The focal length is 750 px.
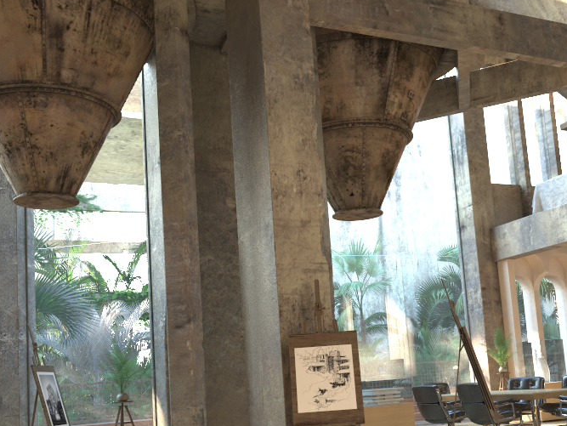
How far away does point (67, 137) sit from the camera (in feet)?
32.2

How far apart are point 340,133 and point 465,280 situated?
234 inches

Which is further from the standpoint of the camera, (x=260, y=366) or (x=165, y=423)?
(x=165, y=423)

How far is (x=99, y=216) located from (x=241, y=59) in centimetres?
5383

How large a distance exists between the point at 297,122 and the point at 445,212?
52137 mm

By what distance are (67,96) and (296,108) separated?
311 cm

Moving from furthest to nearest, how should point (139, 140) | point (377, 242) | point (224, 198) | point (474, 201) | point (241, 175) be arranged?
point (377, 242) → point (139, 140) → point (474, 201) → point (224, 198) → point (241, 175)

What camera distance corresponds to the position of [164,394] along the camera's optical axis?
1108 cm

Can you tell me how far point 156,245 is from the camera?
11686 mm

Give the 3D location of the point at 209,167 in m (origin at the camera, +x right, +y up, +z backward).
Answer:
(-1.14, 0.68, -11.74)

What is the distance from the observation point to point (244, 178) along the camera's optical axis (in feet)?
29.1

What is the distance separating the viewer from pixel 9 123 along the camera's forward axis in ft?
31.6

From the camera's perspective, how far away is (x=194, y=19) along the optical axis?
1115 centimetres

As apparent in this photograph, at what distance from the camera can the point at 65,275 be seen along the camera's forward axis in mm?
49425

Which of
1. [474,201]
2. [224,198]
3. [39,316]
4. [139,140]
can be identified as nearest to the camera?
[224,198]

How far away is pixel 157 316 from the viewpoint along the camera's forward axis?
11.5 metres

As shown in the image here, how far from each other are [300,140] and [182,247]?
1985 mm

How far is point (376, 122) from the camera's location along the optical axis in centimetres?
1143

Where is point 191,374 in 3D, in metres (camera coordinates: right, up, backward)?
(-1.08, -1.90, -8.72)

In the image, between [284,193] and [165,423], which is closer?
[284,193]

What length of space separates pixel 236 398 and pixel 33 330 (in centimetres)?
2944

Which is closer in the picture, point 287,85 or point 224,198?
point 287,85

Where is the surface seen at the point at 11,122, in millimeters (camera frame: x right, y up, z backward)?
(-3375, 1104, -9632)
